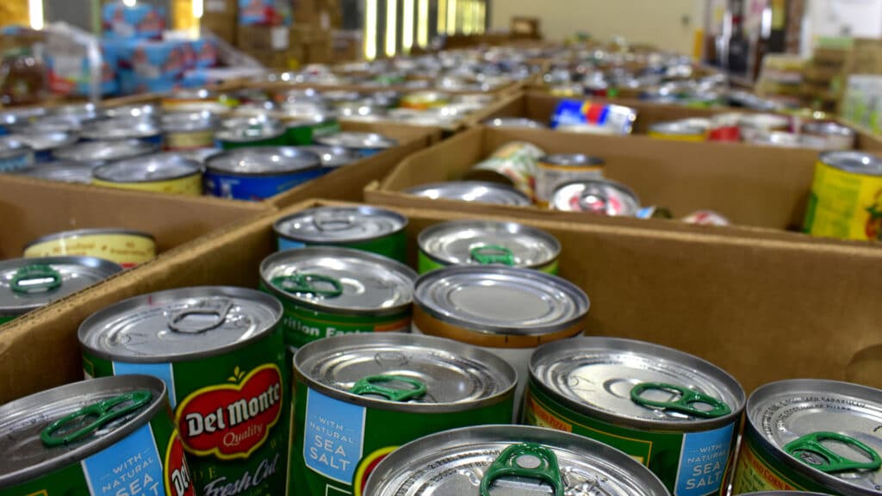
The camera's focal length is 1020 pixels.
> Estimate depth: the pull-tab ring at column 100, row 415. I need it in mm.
Its depth is about 310 mm.
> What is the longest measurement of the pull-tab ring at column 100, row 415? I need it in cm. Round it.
Best guess, 4 cm.
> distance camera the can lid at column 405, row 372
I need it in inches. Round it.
The camera is 14 in from the can lid at column 405, row 372.
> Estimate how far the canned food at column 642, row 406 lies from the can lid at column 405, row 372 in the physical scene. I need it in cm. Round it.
8 cm
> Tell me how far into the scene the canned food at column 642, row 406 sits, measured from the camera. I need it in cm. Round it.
Roughly 35 cm from the viewpoint.
